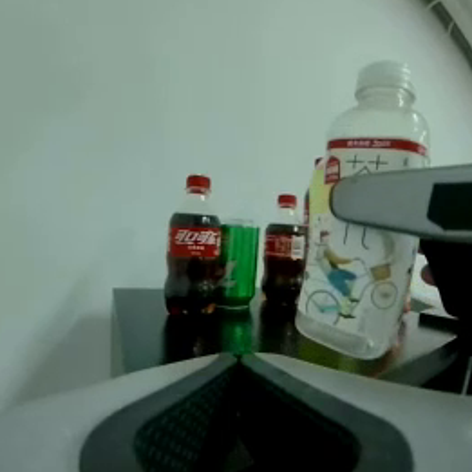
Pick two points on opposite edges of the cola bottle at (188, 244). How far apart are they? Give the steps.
Real size ≈ 5.7 cm
Endpoints: (169, 244), (220, 246)
Apparent size = √((220 − 169)² + (246 − 244)²) = 51 px
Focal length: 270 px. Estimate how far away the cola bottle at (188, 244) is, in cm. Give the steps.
Depth = focal length × real size / apparent size = 270 × 5.7 / 51 = 30.2 cm
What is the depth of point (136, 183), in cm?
48.1
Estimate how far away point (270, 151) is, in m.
0.636
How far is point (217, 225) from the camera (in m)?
0.319
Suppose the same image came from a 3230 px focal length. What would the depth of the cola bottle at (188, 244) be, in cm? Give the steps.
Depth = focal length × real size / apparent size = 3230 × 5.7 / 51 = 361.0 cm
